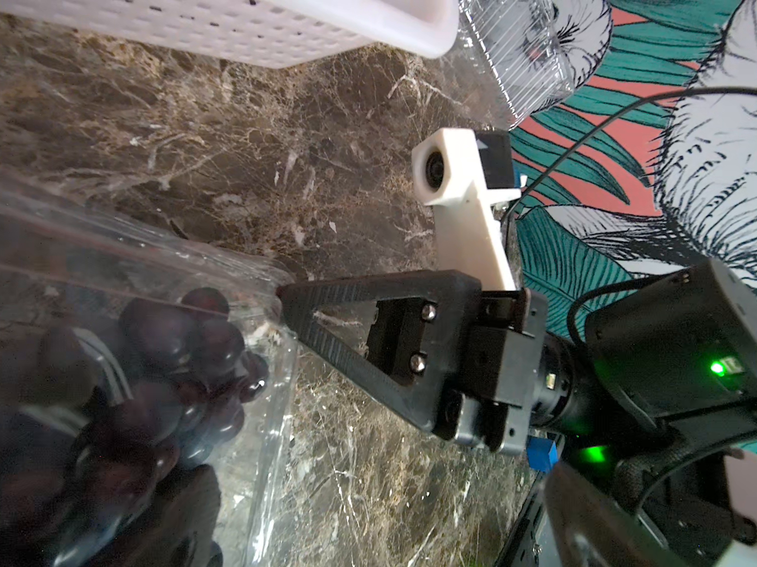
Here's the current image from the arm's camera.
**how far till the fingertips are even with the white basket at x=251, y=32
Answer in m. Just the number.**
0.116

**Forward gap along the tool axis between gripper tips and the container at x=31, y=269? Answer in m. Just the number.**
0.055

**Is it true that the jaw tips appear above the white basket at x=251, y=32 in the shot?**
no

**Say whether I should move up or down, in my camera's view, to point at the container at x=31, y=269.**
up

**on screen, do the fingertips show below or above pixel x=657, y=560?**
above

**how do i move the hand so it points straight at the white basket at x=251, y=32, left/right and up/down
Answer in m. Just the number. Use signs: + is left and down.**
(0.055, -0.116)

